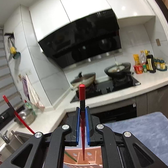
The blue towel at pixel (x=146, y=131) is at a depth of 306 mm.
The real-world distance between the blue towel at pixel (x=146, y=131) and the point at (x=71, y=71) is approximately 1220 mm.
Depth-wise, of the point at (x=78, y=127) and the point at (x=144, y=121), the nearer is the point at (x=78, y=127).
